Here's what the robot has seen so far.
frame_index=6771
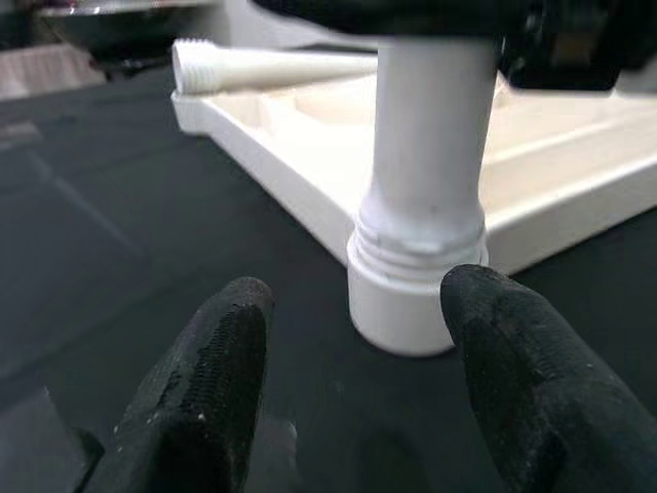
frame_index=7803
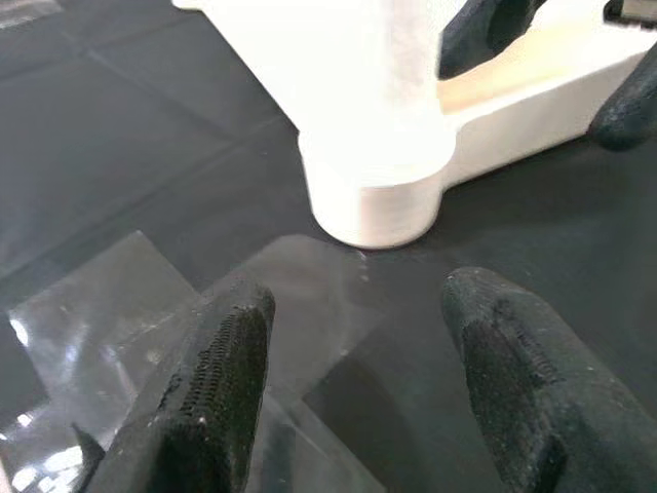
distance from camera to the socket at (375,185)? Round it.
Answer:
6 inches
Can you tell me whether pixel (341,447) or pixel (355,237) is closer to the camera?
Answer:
pixel (341,447)
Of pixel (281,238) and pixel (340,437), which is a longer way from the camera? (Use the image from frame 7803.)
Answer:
pixel (281,238)
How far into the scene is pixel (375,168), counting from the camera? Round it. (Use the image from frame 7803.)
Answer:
6 inches
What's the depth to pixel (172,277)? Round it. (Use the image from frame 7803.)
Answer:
7 inches
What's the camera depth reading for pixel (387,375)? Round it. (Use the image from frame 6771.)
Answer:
6 inches
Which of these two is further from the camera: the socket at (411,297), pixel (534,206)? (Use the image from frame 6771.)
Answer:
pixel (534,206)
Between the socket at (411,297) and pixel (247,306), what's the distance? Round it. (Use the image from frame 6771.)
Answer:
3 inches
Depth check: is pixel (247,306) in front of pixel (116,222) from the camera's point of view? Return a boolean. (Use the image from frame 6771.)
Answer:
true
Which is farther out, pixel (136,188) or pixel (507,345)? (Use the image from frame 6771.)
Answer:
pixel (136,188)
